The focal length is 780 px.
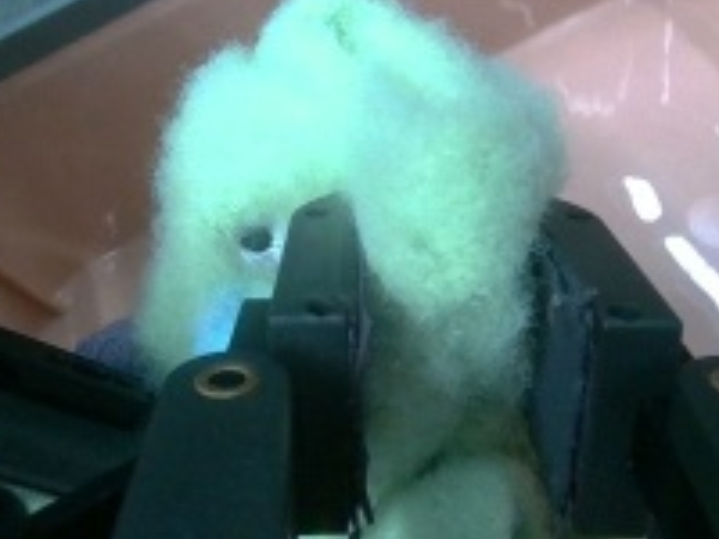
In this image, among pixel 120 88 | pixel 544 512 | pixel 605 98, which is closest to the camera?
pixel 544 512

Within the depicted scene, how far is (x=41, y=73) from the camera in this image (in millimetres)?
194

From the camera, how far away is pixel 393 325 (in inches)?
3.42

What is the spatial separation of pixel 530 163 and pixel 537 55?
170 millimetres

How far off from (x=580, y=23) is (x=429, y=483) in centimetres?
19.8

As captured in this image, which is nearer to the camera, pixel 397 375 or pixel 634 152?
pixel 397 375

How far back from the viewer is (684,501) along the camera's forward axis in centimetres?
6.8

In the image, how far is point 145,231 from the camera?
0.826 feet

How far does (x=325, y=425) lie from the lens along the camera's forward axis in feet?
0.239

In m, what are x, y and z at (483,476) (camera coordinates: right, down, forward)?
(0.013, 0.022, 0.086)

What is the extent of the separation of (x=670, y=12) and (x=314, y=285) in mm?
209

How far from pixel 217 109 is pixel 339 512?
4.6 cm

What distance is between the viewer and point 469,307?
0.086 meters

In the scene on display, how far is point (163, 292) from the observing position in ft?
0.310

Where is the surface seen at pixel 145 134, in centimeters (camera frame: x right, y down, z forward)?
(-6.1, -3.8, 22.0)

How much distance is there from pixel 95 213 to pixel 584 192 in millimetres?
145

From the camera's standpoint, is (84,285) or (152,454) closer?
(152,454)

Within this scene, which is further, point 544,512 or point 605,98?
point 605,98

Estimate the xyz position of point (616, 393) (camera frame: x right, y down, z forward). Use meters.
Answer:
(0.024, 0.012, 0.075)

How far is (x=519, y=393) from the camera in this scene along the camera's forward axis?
8.8 cm

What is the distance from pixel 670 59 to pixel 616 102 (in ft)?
0.071

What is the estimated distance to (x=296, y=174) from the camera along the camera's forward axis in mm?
88

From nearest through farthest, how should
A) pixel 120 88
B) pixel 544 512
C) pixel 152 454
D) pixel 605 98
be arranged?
pixel 152 454 → pixel 544 512 → pixel 120 88 → pixel 605 98
